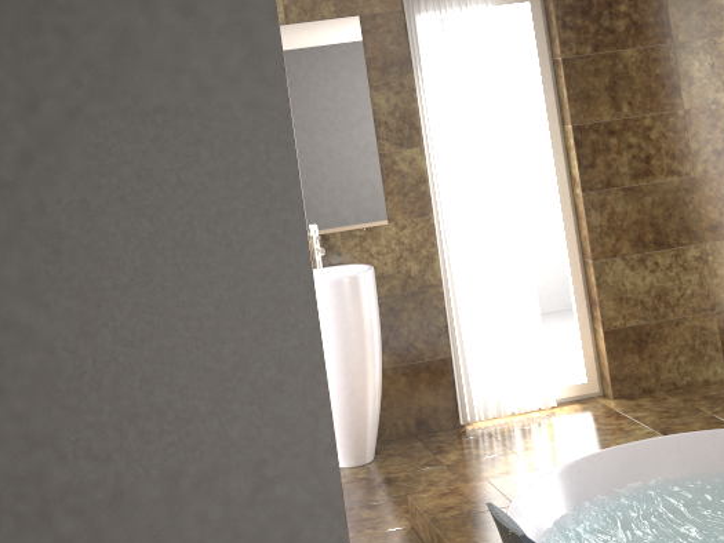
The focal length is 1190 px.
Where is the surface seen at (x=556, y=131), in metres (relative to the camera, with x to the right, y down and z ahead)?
(1.04, -0.75, 6.43)

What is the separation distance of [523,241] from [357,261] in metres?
0.86

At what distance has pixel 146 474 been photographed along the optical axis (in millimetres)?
2202

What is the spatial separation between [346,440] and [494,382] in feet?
2.94

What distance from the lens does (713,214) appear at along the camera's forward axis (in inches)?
258

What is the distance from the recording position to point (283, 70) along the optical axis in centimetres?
217

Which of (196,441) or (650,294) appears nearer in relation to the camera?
(196,441)

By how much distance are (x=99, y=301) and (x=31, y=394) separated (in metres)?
0.20

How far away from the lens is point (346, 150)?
6086 mm

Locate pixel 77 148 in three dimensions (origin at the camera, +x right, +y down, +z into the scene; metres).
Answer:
(-0.51, -0.22, 2.11)

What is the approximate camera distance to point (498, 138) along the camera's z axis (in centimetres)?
625

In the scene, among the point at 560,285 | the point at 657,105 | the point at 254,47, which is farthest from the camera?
the point at 560,285

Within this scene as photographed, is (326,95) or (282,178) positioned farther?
(326,95)

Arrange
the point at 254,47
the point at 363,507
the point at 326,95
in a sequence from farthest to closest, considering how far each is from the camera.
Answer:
the point at 326,95 > the point at 363,507 > the point at 254,47

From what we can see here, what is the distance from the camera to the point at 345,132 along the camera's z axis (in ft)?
19.9

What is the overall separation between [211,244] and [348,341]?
3.60 m

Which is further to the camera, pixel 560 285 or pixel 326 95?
pixel 560 285

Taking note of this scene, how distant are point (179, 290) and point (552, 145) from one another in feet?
14.8

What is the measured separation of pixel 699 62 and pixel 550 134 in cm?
90

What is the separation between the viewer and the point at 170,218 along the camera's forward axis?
216 cm

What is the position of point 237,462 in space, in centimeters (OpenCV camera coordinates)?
(-22, 33, 223)

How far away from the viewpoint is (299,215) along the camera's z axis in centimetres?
221

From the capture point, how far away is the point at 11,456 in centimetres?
215
